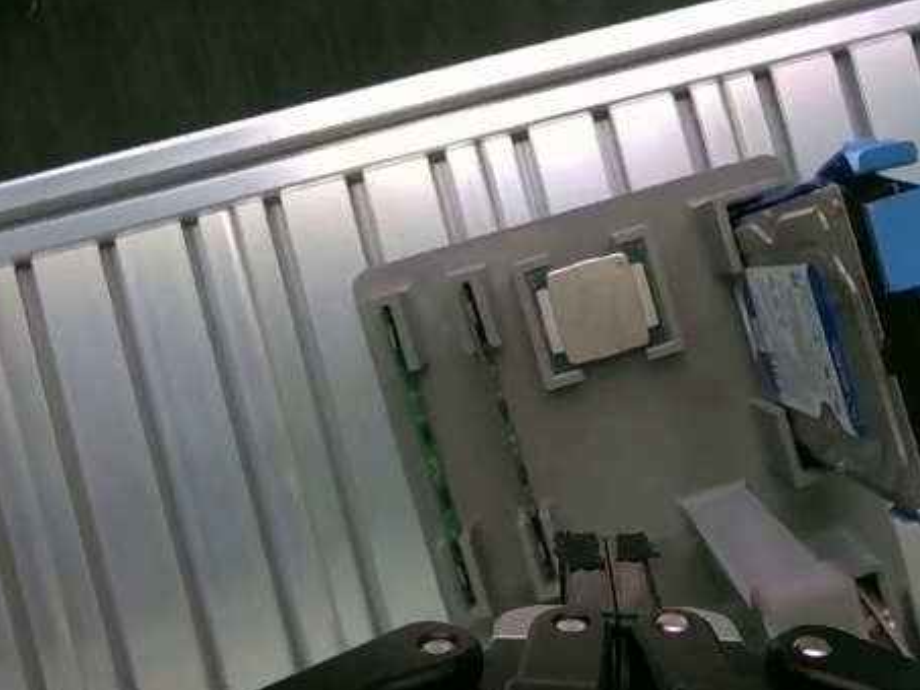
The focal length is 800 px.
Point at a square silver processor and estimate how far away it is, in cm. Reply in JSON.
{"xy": [596, 309], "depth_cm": 35.4}
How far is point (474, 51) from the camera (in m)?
1.221
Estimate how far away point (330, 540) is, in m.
0.368
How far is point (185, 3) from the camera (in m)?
1.209
